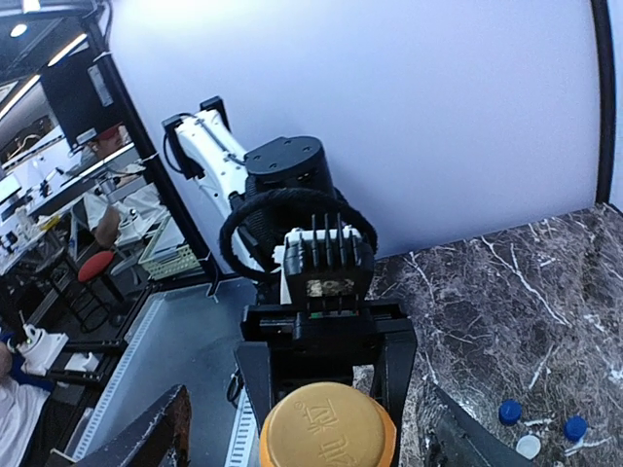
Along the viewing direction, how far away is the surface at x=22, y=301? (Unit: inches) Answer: About 90.1in.
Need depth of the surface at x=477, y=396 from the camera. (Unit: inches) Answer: About 14.9in.
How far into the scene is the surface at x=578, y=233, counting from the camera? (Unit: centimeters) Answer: About 52.9cm.
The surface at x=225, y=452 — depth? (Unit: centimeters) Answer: About 42.9cm.
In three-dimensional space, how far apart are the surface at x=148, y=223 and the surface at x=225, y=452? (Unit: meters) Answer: About 1.073m.
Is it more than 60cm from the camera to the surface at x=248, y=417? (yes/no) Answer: No.
